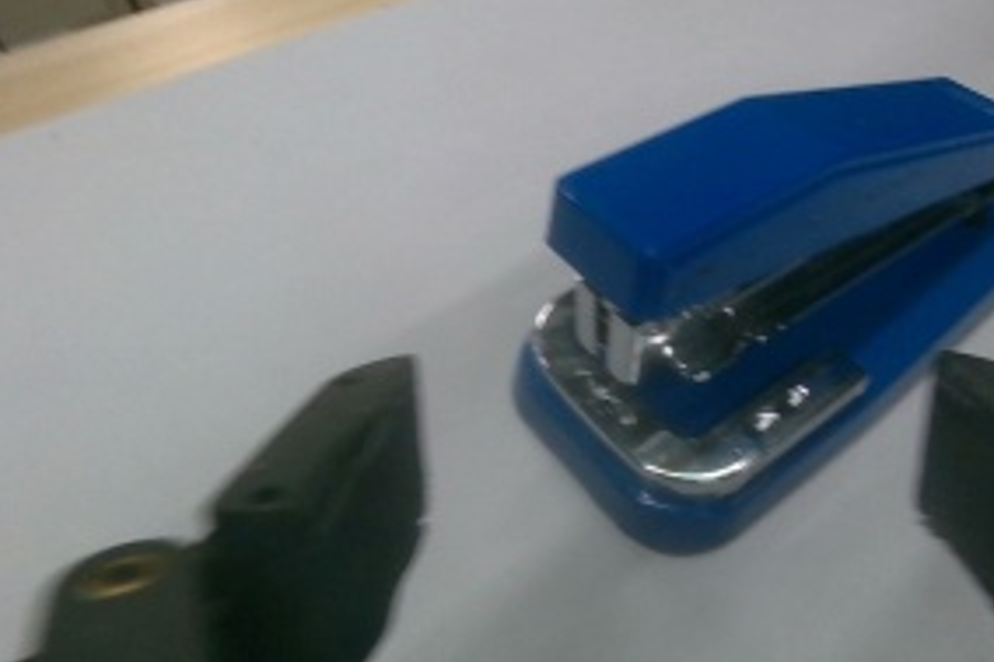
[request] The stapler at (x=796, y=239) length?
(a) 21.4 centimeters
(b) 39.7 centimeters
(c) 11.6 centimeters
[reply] c
